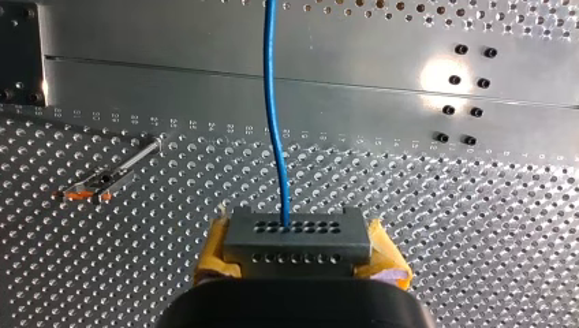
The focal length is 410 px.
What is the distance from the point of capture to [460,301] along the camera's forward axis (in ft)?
1.655

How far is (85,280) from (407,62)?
1.447 feet

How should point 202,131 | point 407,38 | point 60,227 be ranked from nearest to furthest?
point 407,38 < point 202,131 < point 60,227

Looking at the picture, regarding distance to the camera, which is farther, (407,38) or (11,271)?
(11,271)

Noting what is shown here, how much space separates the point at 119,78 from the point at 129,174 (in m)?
0.142

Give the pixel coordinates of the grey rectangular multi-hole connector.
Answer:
(297, 237)

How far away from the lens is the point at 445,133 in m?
0.441

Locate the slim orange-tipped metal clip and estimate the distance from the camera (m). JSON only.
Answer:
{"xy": [103, 181], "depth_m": 0.321}

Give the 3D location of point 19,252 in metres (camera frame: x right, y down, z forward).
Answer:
(-0.316, 0.089, 0.479)

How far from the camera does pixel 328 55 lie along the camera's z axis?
1.364 ft

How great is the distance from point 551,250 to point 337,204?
259mm

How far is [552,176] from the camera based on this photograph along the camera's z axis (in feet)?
1.500

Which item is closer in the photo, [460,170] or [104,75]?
[104,75]

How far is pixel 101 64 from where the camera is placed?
417mm

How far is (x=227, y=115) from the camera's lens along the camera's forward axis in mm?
433

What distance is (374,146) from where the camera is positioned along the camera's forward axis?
44.5 centimetres

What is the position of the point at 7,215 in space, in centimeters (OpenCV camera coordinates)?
(-32.0, 4.5, 46.5)

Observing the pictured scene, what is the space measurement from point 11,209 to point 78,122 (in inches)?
5.26

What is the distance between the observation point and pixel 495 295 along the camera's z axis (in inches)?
19.80
